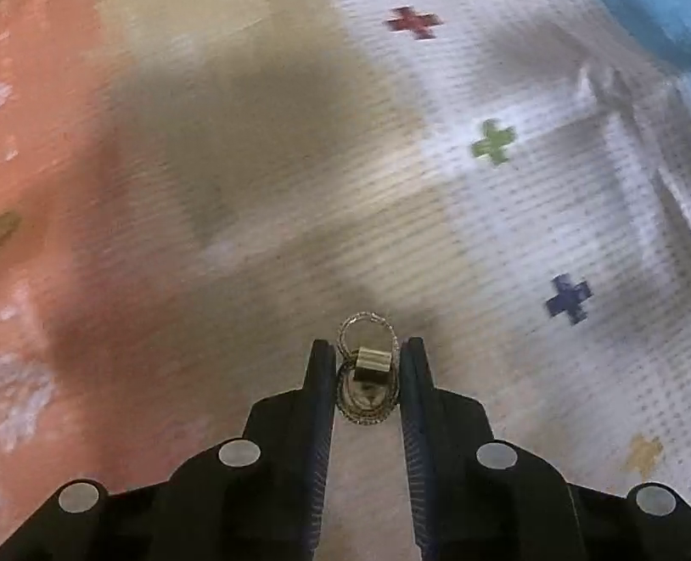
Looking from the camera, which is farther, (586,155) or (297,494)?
(586,155)

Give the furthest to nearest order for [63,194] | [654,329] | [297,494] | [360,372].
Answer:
1. [63,194]
2. [654,329]
3. [360,372]
4. [297,494]

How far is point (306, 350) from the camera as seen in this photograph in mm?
155

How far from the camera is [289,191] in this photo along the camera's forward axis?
0.162 meters

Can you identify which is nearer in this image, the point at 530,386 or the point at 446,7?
the point at 530,386

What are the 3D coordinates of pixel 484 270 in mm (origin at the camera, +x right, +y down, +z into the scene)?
(42, -3, 155)

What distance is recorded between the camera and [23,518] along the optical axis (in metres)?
0.144

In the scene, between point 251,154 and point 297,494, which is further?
point 251,154

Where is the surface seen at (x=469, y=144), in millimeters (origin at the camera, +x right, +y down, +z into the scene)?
(40, -43, 160)

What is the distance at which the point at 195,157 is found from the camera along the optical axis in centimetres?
17.0

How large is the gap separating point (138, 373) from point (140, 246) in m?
0.042

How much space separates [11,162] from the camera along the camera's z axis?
17.7 cm

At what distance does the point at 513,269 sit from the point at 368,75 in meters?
0.081

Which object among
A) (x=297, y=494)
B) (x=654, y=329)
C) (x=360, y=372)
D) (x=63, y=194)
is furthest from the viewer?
(x=63, y=194)

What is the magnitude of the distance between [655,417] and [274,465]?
0.418 feet

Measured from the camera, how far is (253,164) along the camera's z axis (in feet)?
0.545

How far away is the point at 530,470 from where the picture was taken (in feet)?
0.225

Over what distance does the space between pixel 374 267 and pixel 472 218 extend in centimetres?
3.4

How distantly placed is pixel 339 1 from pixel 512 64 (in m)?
0.070

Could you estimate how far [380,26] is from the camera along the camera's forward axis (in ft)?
0.569

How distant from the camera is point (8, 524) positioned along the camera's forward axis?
0.470 ft

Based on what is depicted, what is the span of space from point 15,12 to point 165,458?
21.7 centimetres

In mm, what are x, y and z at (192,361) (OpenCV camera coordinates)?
(-48, 26, 157)
